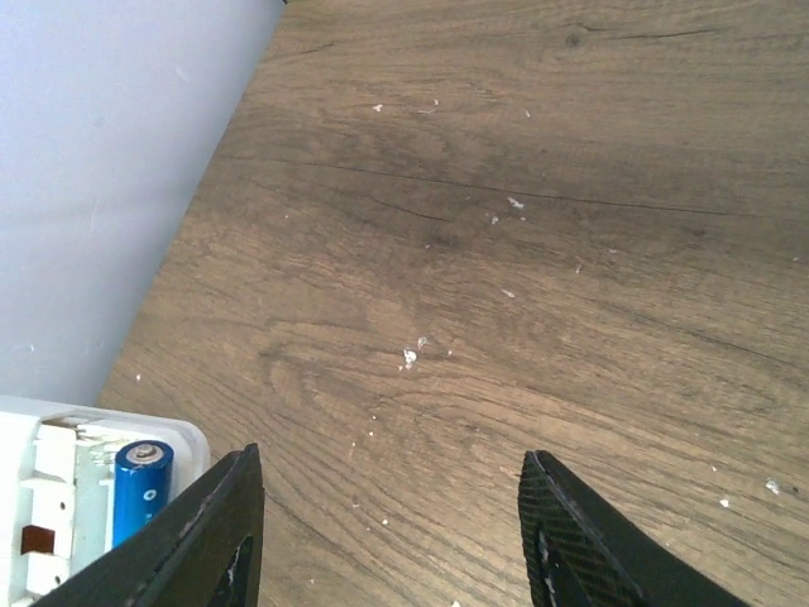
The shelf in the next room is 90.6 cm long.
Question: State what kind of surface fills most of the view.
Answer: A brown wood-grain surface

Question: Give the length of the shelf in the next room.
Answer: 90.6 cm

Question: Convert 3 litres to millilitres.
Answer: 3 litres is 3000 millilitres.

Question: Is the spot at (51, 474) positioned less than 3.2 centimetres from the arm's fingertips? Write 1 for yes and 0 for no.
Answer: 0

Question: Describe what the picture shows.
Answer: Two black ridged gripper fingers reach over a wood-grain surface dotted with small pale specks, with a white plastic object holding a cylindrical battery at the lower left and a pale grey surface at the upper left.

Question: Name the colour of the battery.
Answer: Blue

